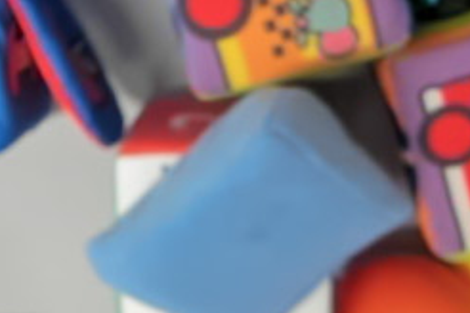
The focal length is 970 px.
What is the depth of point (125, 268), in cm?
27.3
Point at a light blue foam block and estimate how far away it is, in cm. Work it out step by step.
Location: (276, 195)
Endpoints: (163, 310), (349, 137)
Size in pixels = sqrt((349 - 163)^2 + (310 - 137)^2) = 254 px
Real size: about 8.1 cm
Distance from the camera = focal length * real size / size in pixels = 970 * 8.1 / 254 = 30.9 cm
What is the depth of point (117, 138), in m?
0.367
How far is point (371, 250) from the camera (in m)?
0.434
